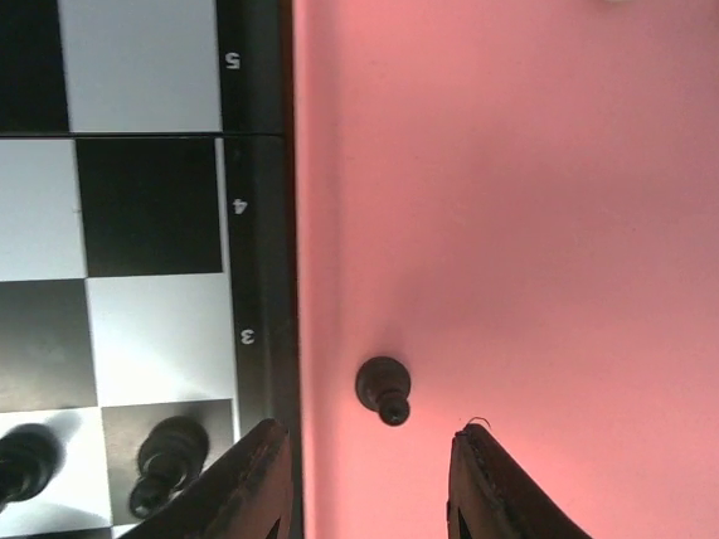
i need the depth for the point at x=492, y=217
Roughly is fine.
approximately 0.14 meters
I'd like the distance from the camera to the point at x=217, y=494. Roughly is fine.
approximately 0.06 meters
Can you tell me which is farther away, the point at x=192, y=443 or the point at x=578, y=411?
the point at x=578, y=411
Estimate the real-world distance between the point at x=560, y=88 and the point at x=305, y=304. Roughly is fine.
approximately 0.09 meters
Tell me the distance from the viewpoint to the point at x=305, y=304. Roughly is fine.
approximately 0.12 meters
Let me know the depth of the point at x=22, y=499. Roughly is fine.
approximately 0.12 meters
